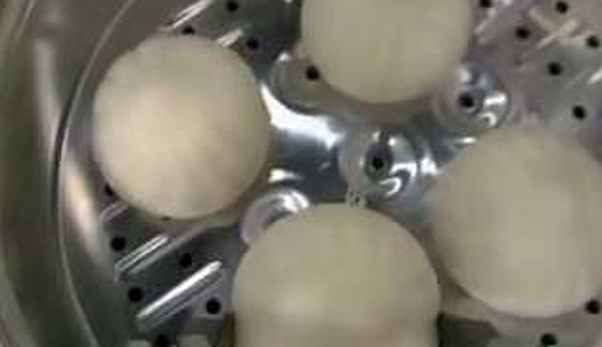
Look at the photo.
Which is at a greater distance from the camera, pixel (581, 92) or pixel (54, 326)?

Pixel (581, 92)

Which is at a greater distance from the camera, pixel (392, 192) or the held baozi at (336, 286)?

Pixel (392, 192)

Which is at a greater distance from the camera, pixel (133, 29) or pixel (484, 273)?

Pixel (133, 29)

